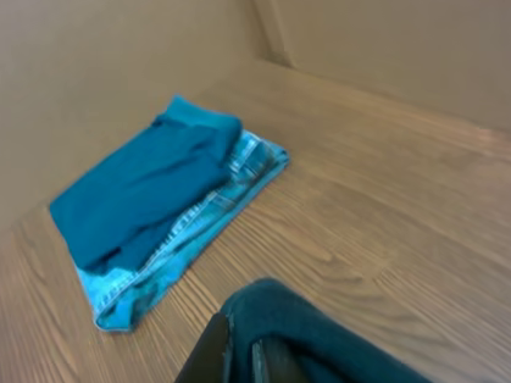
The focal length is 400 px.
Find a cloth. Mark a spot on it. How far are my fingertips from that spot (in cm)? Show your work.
Where the fingertips would meet: at (240, 336), depth ≈ 9.5 cm
Cloth: at (116, 211), depth ≈ 48.7 cm
Ahead = object depth - fingertip depth = 48.7 - 9.5 = 39.2 cm
Right of the fingertips ≈ -15.4 cm
Down from the fingertips ≈ -0.9 cm
Distance = sqrt(ahead^2 + right^2 + down^2) = sqrt(39.2^2 + (-15.4)^2 + (-0.9)^2) = 42.1 cm
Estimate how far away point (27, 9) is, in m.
0.577
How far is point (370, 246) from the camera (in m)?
0.412
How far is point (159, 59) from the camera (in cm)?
71.6
